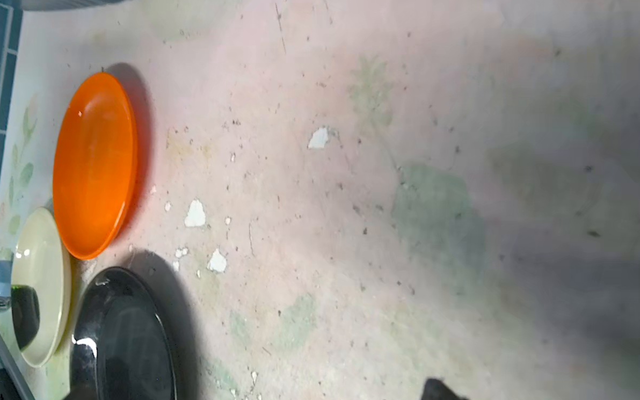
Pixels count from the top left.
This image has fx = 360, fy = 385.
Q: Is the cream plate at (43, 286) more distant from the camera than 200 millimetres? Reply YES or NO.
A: YES
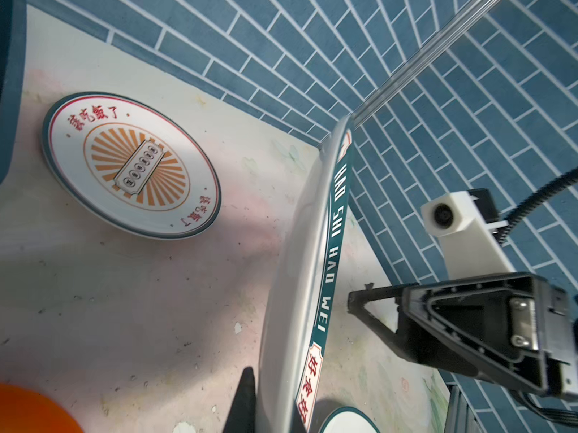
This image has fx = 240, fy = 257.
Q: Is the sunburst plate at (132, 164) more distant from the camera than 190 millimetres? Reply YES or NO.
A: YES
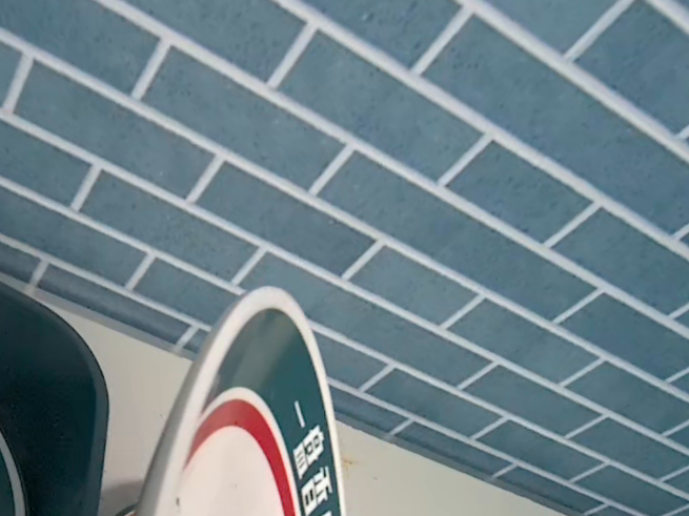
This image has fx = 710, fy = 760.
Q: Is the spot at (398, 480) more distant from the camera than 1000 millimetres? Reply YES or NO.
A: NO
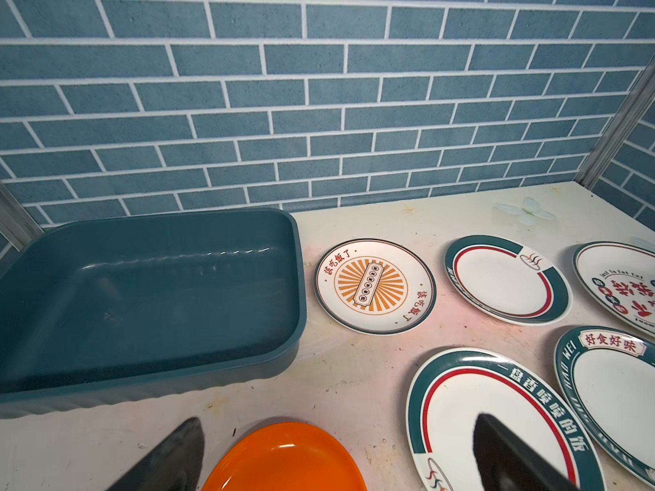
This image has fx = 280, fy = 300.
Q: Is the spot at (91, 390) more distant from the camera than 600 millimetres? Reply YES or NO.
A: NO
